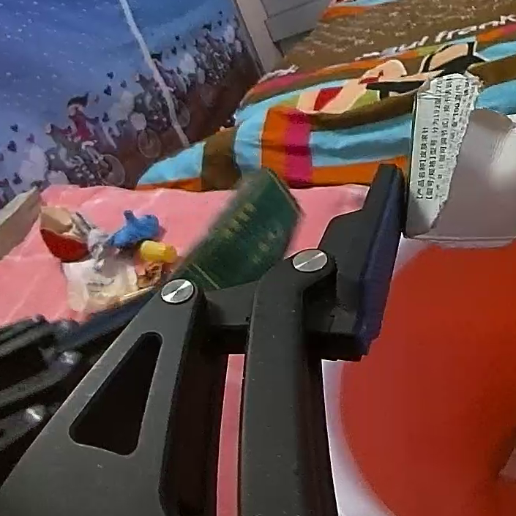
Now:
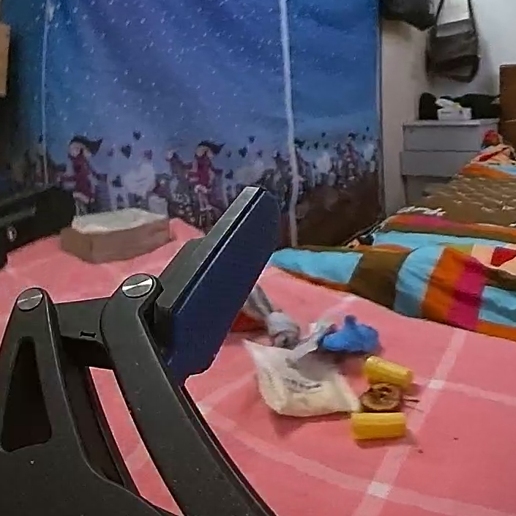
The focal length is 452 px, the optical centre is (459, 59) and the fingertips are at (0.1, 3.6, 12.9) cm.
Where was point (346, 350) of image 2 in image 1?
[131, 242]
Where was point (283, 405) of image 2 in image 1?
[85, 305]
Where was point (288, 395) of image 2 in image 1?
[90, 296]
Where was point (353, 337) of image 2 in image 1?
[133, 229]
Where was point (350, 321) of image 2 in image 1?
[129, 216]
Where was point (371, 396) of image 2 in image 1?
[146, 277]
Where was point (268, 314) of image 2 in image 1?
[88, 233]
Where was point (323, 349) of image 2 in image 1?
[117, 248]
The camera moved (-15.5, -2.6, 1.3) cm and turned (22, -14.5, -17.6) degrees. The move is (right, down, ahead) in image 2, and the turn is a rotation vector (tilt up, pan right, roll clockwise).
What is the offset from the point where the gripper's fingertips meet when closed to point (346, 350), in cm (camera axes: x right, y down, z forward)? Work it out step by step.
Same point in image 1: (131, 242)
Lens distortion: too large to triangulate
Depth ≈ 24.0 cm
Right of the camera ≈ -7.3 cm
Down from the camera ≈ 18.7 cm
Offset = (right, down, depth) - fingertips = (-7.3, 18.7, 24.0) - (0.1, 3.6, 12.9) = (-7.4, 15.1, 11.1) cm
Between the fingers? no
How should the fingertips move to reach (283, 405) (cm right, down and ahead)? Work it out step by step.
Same point in image 1: (85, 305)
Lens distortion: too large to triangulate
Depth ≈ 17.2 cm
Right of the camera ≈ -9.3 cm
Down from the camera ≈ 18.2 cm
Offset = (right, down, depth) - fingertips = (-9.3, 18.2, 17.2) - (0.1, 3.6, 12.9) = (-9.4, 14.6, 4.3) cm
Between the fingers? no
